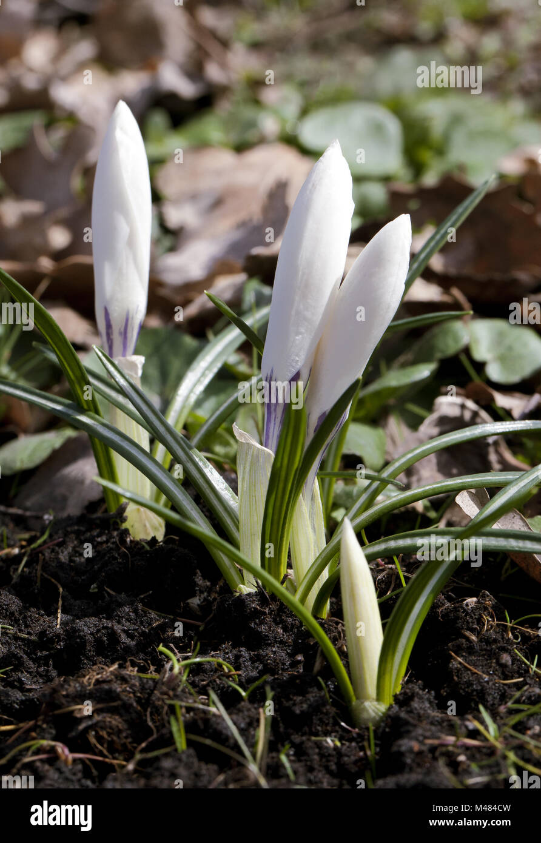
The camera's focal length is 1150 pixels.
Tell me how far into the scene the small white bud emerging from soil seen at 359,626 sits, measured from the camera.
Roughly 25.1 centimetres.

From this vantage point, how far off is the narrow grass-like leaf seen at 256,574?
Roughly 24.2 centimetres.

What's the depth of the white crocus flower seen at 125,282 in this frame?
Roughly 30.1 centimetres.

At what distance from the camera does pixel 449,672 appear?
Roughly 26.6 centimetres.

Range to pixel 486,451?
Roughly 35.4 centimetres.

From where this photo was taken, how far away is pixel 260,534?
Roughly 27.5 centimetres.

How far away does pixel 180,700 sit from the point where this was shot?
Roughly 25.5 centimetres.

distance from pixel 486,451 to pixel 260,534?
Roughly 10.6 centimetres.

